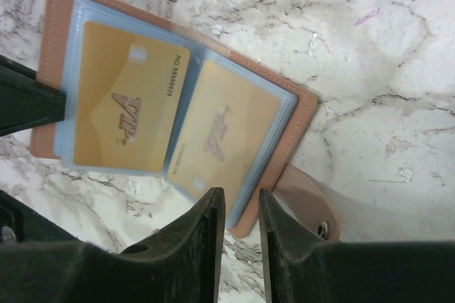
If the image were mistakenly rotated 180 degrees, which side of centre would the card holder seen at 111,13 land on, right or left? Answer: right
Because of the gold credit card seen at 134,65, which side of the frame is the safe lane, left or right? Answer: right
